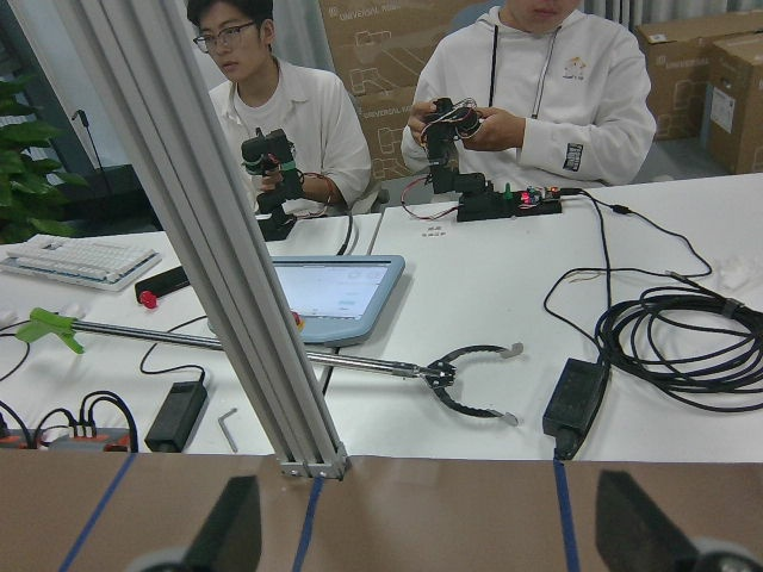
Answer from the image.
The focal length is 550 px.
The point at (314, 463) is 10.5 centimeters above the table.
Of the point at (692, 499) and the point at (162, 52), the point at (162, 52) is higher.
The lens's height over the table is 54.9 centimeters.
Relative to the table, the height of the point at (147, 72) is 48.6 centimeters.
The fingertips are 40.9 centimeters off the table.
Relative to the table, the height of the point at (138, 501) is 7.4 centimeters.
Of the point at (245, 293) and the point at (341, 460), the point at (245, 293) is higher.
